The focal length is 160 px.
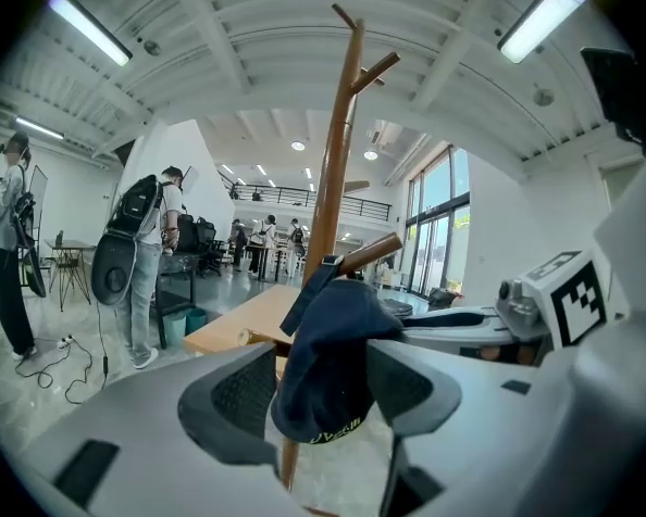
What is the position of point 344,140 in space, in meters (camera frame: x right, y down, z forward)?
(0.026, -0.147, 0.178)

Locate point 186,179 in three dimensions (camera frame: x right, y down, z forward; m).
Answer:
(-2.037, -1.182, 1.901)

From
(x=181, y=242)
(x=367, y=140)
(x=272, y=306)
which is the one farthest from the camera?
(x=367, y=140)

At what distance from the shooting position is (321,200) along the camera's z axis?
0.18 metres

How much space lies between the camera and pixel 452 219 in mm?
3486

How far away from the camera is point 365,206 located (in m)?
5.92

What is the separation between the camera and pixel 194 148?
255.3cm

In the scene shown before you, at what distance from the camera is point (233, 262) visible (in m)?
4.98

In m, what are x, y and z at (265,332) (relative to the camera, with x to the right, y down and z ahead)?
(-0.227, 0.296, 0.600)

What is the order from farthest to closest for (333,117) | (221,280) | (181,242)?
(221,280) > (181,242) > (333,117)

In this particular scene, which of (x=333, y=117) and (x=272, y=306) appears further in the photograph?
(x=272, y=306)

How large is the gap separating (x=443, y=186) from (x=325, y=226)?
5349 mm

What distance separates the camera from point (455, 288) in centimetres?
324.5

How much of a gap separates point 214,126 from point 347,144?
7.58 metres

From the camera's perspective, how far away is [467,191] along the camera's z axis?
292.5 cm

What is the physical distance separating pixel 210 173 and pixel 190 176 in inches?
78.23

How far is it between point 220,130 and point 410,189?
24.693 feet

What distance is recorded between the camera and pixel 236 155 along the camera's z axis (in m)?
5.67

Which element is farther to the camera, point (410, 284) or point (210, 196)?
point (410, 284)

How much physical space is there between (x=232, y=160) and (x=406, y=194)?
23.206ft

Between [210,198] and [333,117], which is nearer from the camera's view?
[333,117]

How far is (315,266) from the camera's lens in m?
0.19

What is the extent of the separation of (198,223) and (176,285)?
135.1cm
